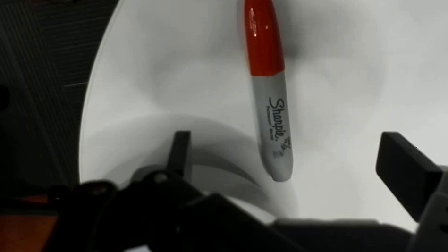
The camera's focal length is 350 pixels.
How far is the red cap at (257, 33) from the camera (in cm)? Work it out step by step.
Physical size ≈ 2.0 cm
Endpoints: (246, 35), (278, 31)
Apparent size = sqrt((278 - 246)^2 + (35 - 31)^2) = 32 px
Distance = focal length * physical size / apparent size = 350 * 2.0 / 32 = 21.9 cm
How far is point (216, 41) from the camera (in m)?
0.23
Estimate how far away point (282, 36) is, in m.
0.23
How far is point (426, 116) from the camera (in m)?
0.25
